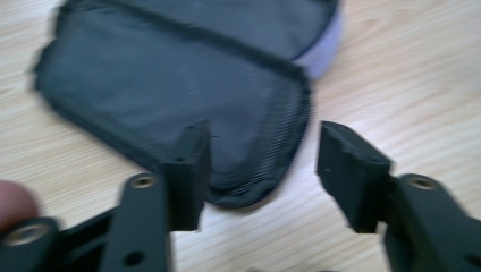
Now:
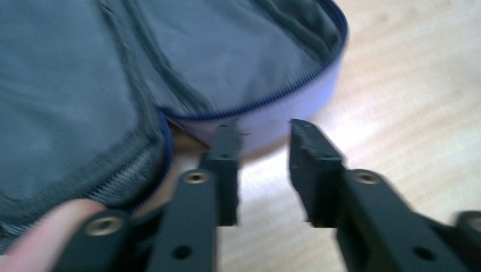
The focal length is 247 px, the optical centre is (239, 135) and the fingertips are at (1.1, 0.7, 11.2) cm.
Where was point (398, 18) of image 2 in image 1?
[388, 22]
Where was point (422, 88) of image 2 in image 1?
[415, 87]
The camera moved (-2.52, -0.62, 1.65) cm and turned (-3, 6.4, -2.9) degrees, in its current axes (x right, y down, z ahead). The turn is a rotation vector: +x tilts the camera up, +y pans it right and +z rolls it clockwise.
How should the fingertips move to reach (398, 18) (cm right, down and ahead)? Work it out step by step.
Same point in image 1: (388, 22)
Lens distortion: small
Without the rotation = (388, 22) rotated by (3, -6.4, 2.9) degrees = (361, 20)
Disparity in x = 361 - 398 = -37 px
Pixels from centre = 361 - 239 = 122 px
Depth = (focal length * move right - pixels from centre * move ahead) / disparity = (247 * (-2.52) - 122 * 1.65) / (-37) = (-622.44 - 201.3) / (-37) = -823.74 / (-37) = 22.3 cm
Right of the camera ≈ 14.6 cm
Down from the camera ≈ -10.7 cm
From the fingertips = (right, down, depth) - fingertips = (14.6, -10.7, 22.3) - (1.1, 0.7, 11.2) = (13.5, -11.4, 11.1) cm
Would the fingertips close on that exact spot? no
